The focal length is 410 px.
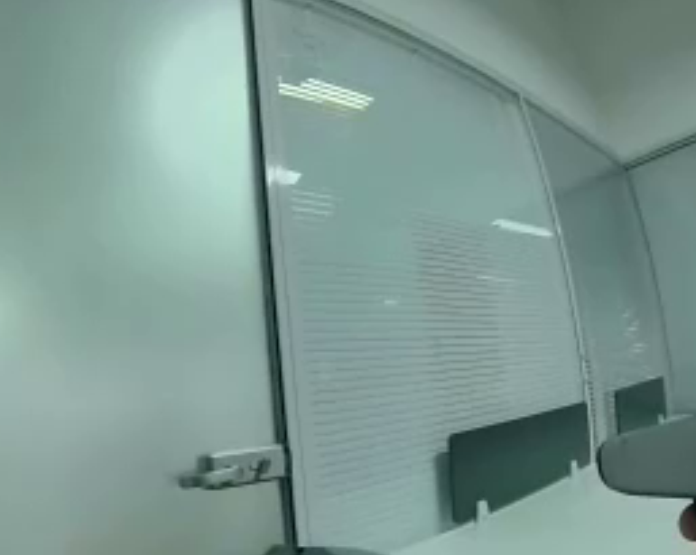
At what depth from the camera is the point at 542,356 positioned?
135.2 cm

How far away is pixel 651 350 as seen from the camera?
2018 millimetres

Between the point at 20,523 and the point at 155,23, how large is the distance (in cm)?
113.3

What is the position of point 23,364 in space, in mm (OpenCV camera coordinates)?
(-529, 125, 532)

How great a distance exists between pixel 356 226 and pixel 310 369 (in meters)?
0.39

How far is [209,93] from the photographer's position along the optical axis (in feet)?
3.02

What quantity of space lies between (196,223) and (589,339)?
1.55 meters

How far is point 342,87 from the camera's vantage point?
117.6 centimetres

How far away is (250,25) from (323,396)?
3.327ft

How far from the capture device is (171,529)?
1.901 ft

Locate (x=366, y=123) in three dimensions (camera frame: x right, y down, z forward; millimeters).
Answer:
(60, -445, 1179)

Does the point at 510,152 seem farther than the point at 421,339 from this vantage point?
Yes

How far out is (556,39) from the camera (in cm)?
275.3

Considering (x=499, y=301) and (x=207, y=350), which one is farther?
(x=499, y=301)

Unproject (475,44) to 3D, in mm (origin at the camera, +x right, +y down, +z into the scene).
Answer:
(602, -1087, 1828)

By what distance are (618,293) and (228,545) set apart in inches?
81.35

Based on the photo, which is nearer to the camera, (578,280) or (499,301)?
(499,301)

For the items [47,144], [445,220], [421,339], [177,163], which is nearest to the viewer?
[47,144]

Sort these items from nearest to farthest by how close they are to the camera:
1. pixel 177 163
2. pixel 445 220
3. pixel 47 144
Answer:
pixel 47 144, pixel 177 163, pixel 445 220

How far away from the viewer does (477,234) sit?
1.32 m

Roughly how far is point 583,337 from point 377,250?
105.6 centimetres

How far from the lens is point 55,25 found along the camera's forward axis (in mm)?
748

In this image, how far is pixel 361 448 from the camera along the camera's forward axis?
844mm
